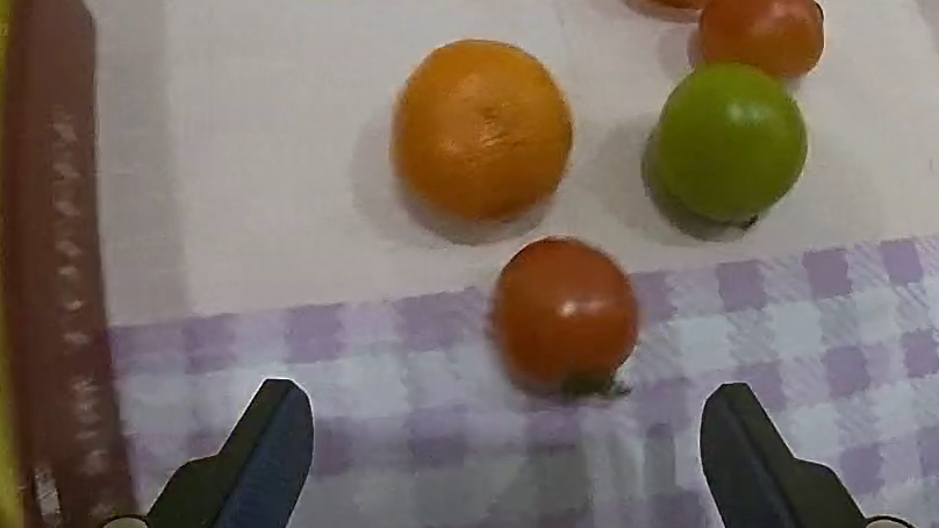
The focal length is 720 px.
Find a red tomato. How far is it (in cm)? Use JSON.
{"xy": [561, 315], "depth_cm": 13.6}
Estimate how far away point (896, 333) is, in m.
0.17
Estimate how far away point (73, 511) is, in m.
0.10
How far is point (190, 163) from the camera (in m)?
0.17
